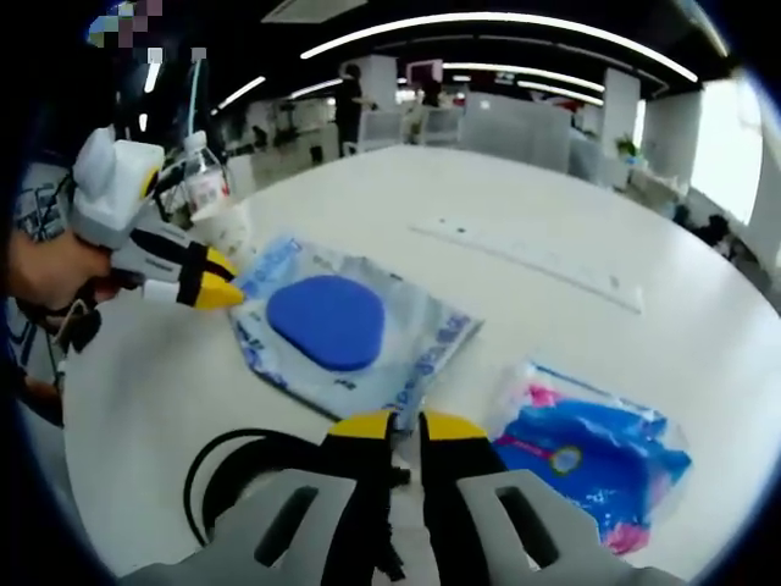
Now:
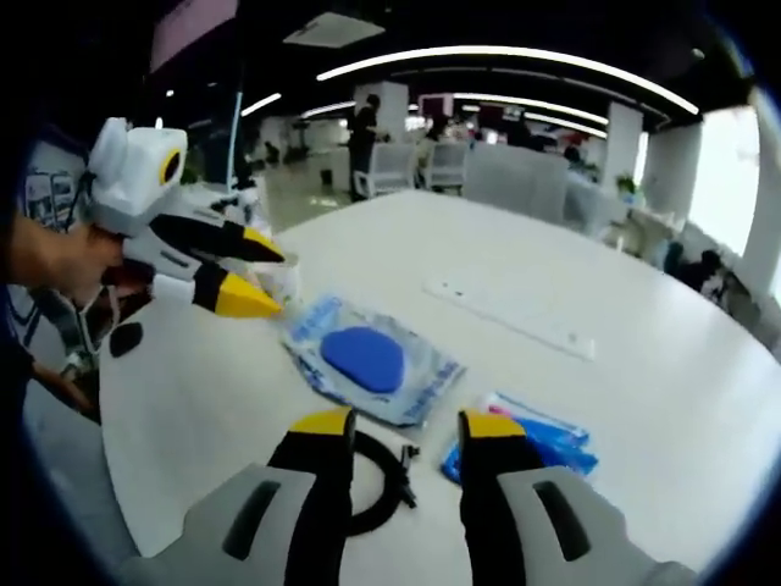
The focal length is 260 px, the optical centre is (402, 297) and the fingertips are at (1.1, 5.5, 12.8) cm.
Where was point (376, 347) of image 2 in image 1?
[344, 301]
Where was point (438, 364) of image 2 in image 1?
[439, 319]
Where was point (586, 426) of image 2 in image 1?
[659, 408]
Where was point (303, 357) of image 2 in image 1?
[242, 322]
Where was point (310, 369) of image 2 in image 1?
[248, 339]
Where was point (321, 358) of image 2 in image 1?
[267, 323]
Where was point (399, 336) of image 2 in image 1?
[377, 282]
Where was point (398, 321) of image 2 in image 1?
[375, 262]
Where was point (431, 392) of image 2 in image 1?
[427, 367]
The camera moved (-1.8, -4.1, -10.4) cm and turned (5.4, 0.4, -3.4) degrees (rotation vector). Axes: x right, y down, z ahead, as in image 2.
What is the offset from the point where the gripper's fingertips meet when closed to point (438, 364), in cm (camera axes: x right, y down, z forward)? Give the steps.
In image 1: (439, 319)
Lens distortion: too large to triangulate
Depth ≈ 28.4 cm
Right of the camera ≈ 4.1 cm
Down from the camera ≈ 7.6 cm
Offset = (right, down, depth) − fingertips = (4.1, 7.6, 28.4) − (1.1, 5.5, 12.8) = (3.0, 2.1, 15.6) cm
If I closed now, would that point be between the fingertips? no
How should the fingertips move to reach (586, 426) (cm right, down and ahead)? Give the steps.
In image 1: (659, 408)
Lens distortion: too large to triangulate
Depth ≈ 21.0 cm
Right of the camera ≈ 20.8 cm
Down from the camera ≈ 14.6 cm
Offset = (right, down, depth) − fingertips = (20.8, 14.6, 21.0) − (1.1, 5.5, 12.8) = (19.7, 9.1, 8.2) cm
If I closed now, would that point be between the fingertips? no
